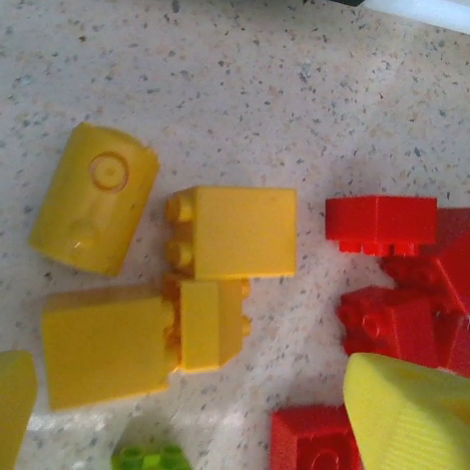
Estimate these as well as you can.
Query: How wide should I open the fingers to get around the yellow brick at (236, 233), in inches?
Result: 1.2
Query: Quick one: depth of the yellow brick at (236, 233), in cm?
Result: 13.5
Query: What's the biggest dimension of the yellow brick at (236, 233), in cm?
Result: 4.4
